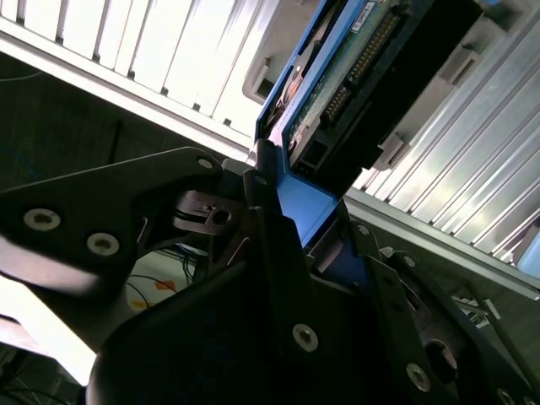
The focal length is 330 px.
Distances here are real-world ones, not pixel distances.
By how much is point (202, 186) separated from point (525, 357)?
2.600 m

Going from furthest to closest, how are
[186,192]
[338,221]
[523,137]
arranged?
[523,137] > [338,221] > [186,192]

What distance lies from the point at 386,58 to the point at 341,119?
2.4 cm

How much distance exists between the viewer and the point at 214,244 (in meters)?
0.111

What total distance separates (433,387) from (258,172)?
0.266 feet

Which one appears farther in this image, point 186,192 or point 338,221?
point 338,221

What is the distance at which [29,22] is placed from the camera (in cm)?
34.9

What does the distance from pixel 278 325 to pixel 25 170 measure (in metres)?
1.645

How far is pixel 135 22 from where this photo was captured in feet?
1.144

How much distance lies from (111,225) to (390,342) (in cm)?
6.8

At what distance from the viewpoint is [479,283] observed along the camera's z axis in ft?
5.427

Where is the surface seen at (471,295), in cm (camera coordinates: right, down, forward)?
(103.7, 48.8, 170.0)

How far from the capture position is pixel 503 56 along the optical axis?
0.361 meters

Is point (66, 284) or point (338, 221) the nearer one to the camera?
point (66, 284)

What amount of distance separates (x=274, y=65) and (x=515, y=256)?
433mm

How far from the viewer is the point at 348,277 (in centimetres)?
10.7

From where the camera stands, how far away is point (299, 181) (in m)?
0.127

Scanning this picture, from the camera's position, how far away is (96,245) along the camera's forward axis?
2.65 inches

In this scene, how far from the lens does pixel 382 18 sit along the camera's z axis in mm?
107

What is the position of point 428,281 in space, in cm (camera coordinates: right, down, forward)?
(5.4, 2.8, 11.4)

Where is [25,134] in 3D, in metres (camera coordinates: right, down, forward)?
(-0.945, -0.257, 1.280)

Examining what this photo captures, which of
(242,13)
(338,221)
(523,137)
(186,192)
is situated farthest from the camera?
(523,137)

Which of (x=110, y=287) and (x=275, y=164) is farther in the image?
(x=275, y=164)
